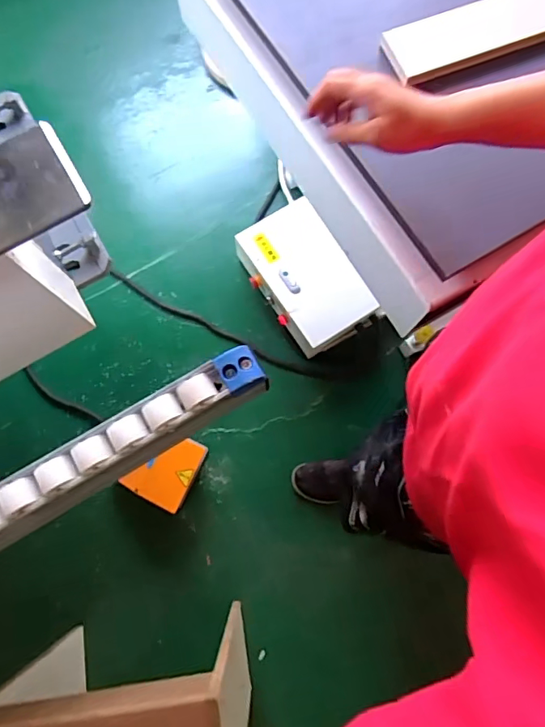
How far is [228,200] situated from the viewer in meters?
1.782

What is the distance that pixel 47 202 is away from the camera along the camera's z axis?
1.741 ft

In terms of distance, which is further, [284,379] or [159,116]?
[159,116]

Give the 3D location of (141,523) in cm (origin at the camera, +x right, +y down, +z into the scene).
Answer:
(-38.0, 46.0, 143.2)

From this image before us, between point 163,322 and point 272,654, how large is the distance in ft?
3.345

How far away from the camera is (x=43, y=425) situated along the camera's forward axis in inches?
62.22

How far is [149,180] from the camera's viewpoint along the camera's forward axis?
1.789 metres

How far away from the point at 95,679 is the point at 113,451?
1182 mm

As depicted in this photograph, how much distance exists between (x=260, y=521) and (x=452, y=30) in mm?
1291

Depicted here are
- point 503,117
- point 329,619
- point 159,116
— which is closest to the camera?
point 503,117

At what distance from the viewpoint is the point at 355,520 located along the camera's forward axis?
97.3cm

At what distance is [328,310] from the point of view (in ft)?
4.753

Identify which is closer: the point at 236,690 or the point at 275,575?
the point at 236,690

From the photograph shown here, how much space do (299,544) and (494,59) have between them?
129.2 centimetres

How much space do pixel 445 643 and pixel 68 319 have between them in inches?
49.64

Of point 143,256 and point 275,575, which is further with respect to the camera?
point 143,256

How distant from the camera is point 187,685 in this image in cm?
86.1

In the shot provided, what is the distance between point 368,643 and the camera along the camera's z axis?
4.504 feet

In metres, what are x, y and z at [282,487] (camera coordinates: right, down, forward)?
(0.028, 0.376, 1.525)

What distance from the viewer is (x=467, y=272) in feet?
1.965

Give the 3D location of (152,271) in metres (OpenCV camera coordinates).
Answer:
(-0.413, -0.317, 1.654)

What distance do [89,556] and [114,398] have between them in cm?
45.0

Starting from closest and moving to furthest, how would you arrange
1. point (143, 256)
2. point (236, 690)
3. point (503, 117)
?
point (503, 117)
point (236, 690)
point (143, 256)
